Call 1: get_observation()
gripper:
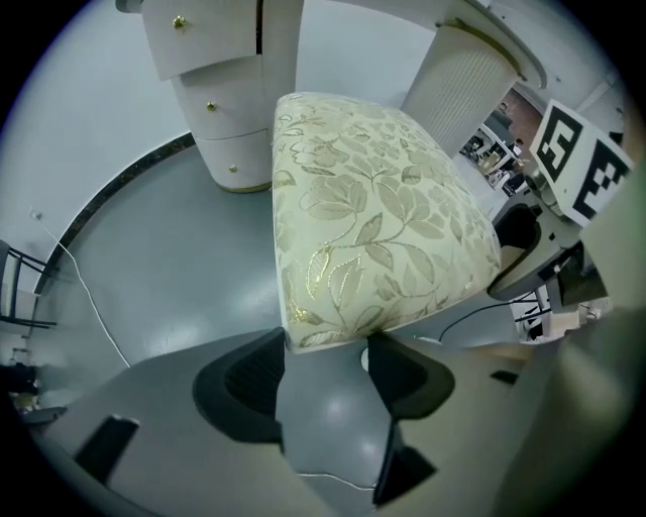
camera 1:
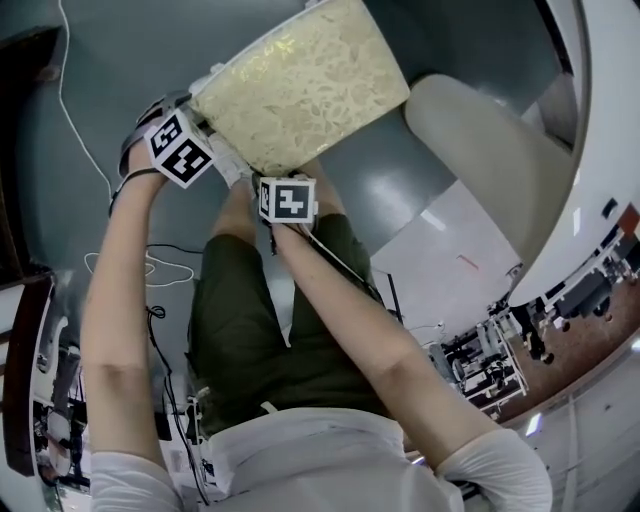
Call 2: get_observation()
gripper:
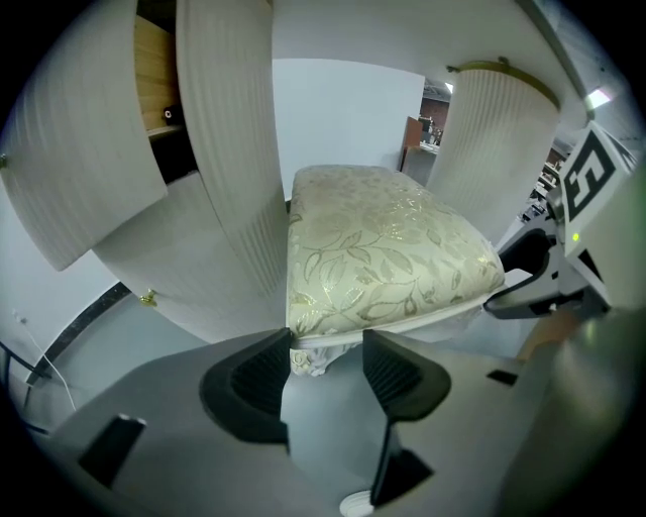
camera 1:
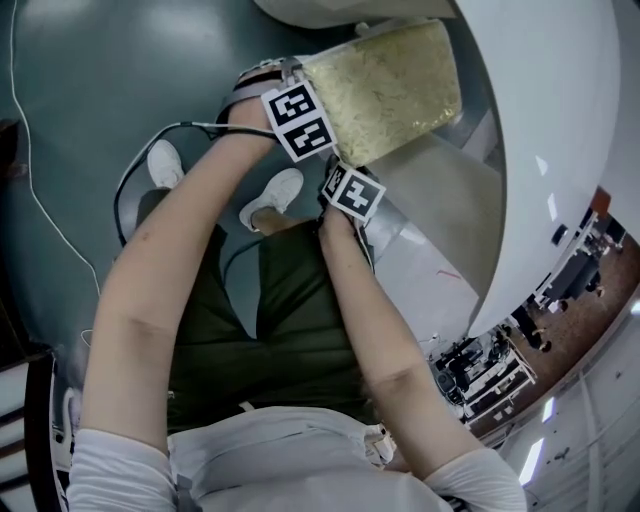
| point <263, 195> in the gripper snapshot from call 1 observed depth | 0.585 metres. |
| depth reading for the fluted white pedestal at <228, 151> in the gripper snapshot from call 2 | 0.119 metres. |
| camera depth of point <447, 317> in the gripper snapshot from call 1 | 0.488 metres. |
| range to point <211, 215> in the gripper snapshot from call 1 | 0.518 metres. |
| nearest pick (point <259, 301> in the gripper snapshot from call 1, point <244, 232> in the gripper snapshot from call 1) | Point <259, 301> in the gripper snapshot from call 1. |
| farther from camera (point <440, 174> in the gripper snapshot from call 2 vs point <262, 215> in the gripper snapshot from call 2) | Point <440, 174> in the gripper snapshot from call 2. |
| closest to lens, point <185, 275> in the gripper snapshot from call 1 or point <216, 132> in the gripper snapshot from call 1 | Point <216, 132> in the gripper snapshot from call 1. |
